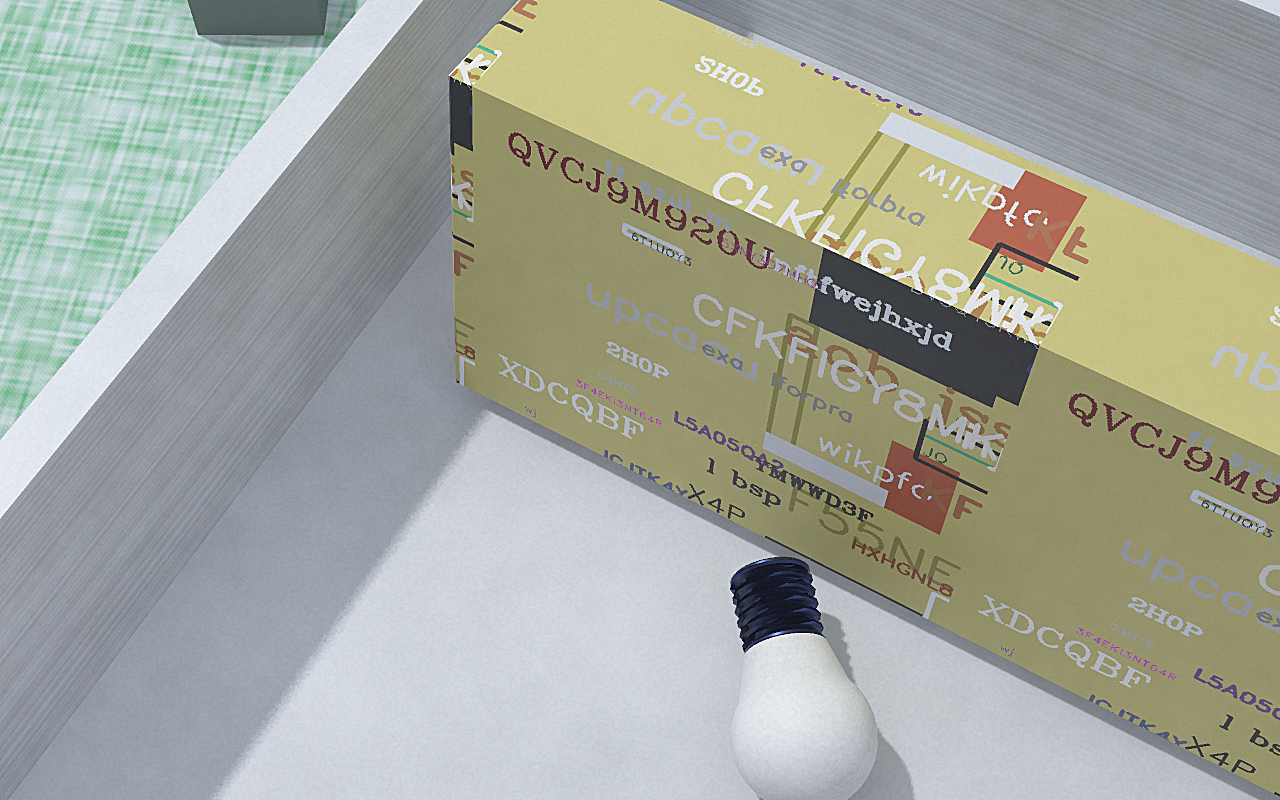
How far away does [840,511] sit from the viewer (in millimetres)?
395

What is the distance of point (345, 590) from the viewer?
416 mm

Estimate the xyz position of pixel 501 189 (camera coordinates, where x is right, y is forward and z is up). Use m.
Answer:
(-0.026, 0.378, 0.040)

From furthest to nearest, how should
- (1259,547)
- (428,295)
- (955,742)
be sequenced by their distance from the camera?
(428,295) → (955,742) → (1259,547)

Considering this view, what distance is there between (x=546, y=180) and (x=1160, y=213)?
167 mm

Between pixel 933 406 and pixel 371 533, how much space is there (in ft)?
0.429

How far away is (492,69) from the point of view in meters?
0.364

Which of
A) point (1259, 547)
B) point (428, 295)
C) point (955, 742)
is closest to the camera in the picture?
point (1259, 547)

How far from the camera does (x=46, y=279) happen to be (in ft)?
1.508

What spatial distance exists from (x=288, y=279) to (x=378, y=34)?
0.053 metres

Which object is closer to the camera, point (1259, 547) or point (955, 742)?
point (1259, 547)

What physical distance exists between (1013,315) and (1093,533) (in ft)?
0.160

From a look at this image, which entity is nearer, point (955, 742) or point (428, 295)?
point (955, 742)

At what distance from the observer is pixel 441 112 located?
17.11 inches

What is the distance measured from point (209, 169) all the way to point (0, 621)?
5.88 inches

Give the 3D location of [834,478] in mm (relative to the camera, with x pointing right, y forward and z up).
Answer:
(38, 388, -15)

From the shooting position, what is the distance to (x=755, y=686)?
382mm

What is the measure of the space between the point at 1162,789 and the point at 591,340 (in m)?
0.144

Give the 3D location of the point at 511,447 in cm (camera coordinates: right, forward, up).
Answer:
(-2.8, 43.3, -1.0)

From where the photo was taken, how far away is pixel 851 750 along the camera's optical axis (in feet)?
1.222

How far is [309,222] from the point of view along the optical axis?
401 mm

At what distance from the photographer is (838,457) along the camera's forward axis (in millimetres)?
383

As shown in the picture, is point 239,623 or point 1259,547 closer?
point 1259,547
